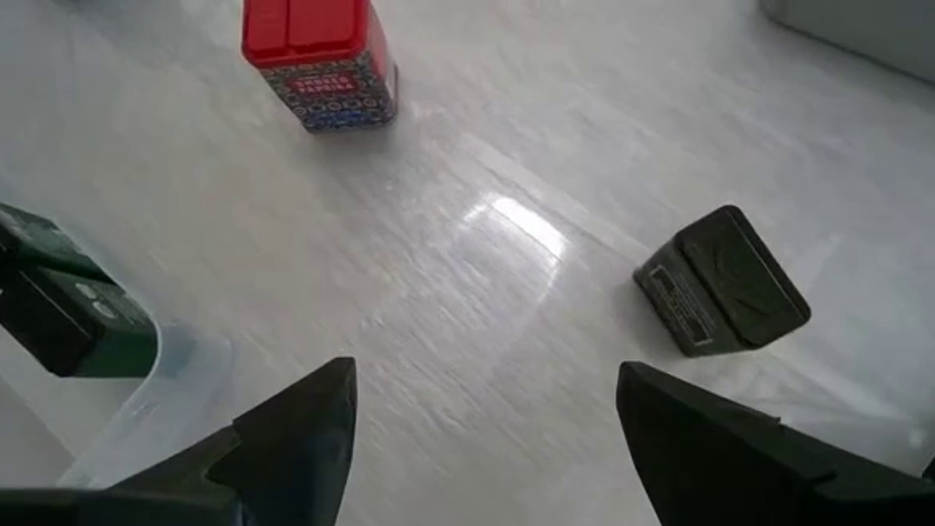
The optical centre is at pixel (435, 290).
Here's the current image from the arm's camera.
- Assuming the axes x right, y down, z forward, what is the location of the green-lidded jar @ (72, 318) in centimeters relative to the camera?
= (-17.9, 1.3, 24.9)
